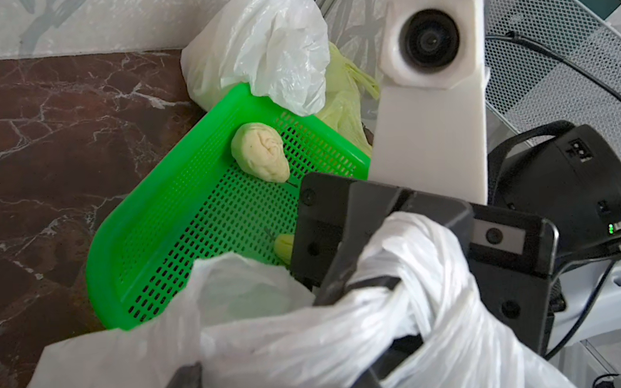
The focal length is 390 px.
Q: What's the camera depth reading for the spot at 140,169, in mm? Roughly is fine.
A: Depth: 456 millimeters.
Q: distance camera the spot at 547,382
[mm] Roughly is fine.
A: It's about 121 millimeters away.
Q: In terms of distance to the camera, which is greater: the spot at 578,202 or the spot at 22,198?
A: My answer is the spot at 22,198.
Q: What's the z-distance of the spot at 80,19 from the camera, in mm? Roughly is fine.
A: 497 millimeters.
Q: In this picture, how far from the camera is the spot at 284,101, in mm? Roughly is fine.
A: Close to 511 millimeters.
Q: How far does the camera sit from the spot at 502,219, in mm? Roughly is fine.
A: Somewhere near 165 millimeters.
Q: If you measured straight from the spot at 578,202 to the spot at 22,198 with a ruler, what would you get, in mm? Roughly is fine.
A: That's roughly 435 millimeters.
